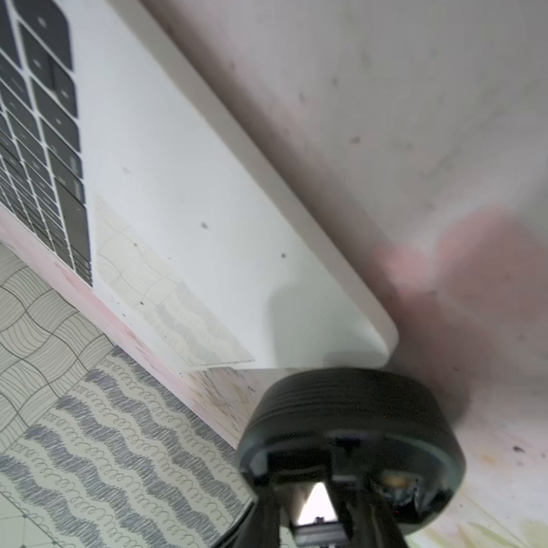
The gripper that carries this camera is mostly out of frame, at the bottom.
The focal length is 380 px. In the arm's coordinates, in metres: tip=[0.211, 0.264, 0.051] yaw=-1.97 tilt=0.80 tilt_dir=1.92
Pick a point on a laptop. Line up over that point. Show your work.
Laptop: at (85, 125)
Going straight down, the gripper lands at: (317, 515)
Gap right in the image ≈ -0.100 m
Gap up in the image ≈ 0.047 m
Image right, in the arm's axes = (cos(yaw), sin(yaw)) = (cos(-1.97), sin(-1.97)) = (-0.389, -0.921)
Image up, in the arm's axes = (-sin(yaw), cos(yaw)) = (0.921, -0.389)
Move = gap right × image right + gap up × image up = -0.100 × (-0.389, -0.921) + 0.047 × (0.921, -0.389) = (0.082, 0.074) m
New position = tip + move = (0.211, 0.264) + (0.082, 0.074) = (0.293, 0.338) m
Length of the move = √(0.082² + 0.074²) = 0.110 m
Lined up to begin with (within 0.02 m)? 0.110 ≥ 0.02, so no
